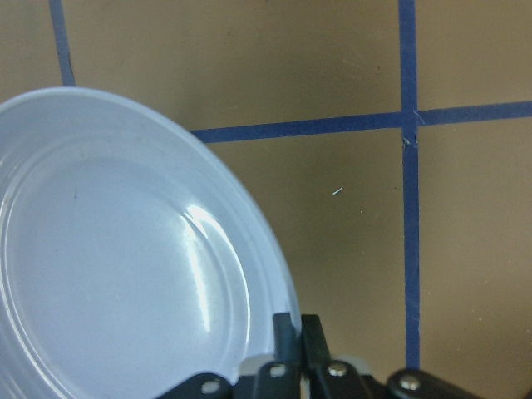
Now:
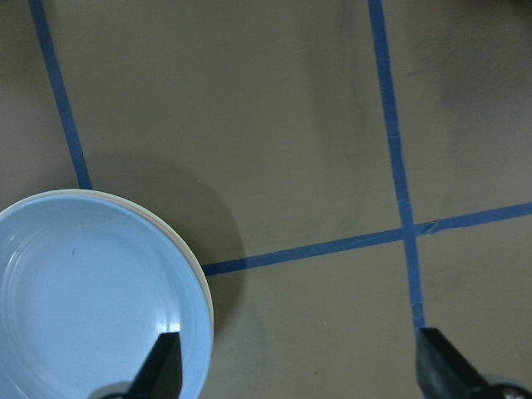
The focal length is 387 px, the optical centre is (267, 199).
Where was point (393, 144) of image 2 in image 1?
[60, 49]
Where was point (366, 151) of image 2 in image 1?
[35, 55]
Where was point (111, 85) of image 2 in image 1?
out of view
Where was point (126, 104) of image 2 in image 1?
out of view
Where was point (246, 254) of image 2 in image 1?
out of view
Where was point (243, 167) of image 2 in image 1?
out of view
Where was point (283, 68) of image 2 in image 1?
out of view
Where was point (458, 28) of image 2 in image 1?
out of view
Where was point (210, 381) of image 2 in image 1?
out of view
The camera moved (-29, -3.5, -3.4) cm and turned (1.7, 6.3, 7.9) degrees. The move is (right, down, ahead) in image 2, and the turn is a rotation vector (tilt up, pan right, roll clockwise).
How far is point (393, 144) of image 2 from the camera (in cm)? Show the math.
Match in image 1: (60, 49)
Lens distortion: small
Corrected for the turn = (60, 49) rotated by (-1.7, -6.3, -7.9) degrees = (-15, 86)
Disparity in x = -15 − 393 = -408 px
Pixels from centre = -15 − 267 = -282 px
Depth = (focal length × move right − pixels from centre × move ahead) / disparity = (387 × (-29) − (-282) × (-3.4)) / (-408) = (-11223 − 958.8) / (-408) = -12181.8 / (-408) = 29.9 cm
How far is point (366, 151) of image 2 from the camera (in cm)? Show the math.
Match in image 1: (35, 55)
Lens distortion: small
Corrected for the turn = (35, 55) rotated by (-1.7, -6.3, -7.9) degrees = (-43, 95)
Disparity in x = -43 − 366 = -409 px
Pixels from centre = -43 − 267 = -310 px
Depth = (focal length × move right − pixels from centre × move ahead) / disparity = (387 × (-29) − (-310) × (-3.4)) / (-409) = (-11223 − 1054) / (-409) = -12277 / (-409) = 30.0 cm
